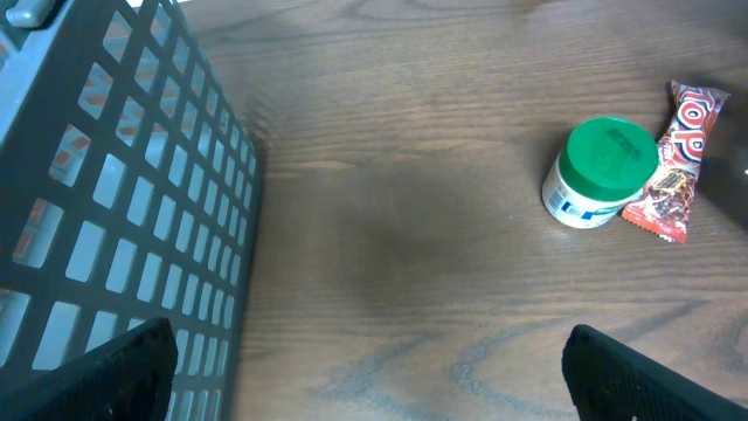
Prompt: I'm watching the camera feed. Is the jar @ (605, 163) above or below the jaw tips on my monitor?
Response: above

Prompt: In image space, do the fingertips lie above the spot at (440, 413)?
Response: yes

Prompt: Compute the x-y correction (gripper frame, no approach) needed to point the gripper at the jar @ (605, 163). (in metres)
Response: 0.175 metres to the right, then 0.021 metres down

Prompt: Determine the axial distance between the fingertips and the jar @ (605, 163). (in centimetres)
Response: 20.4 centimetres

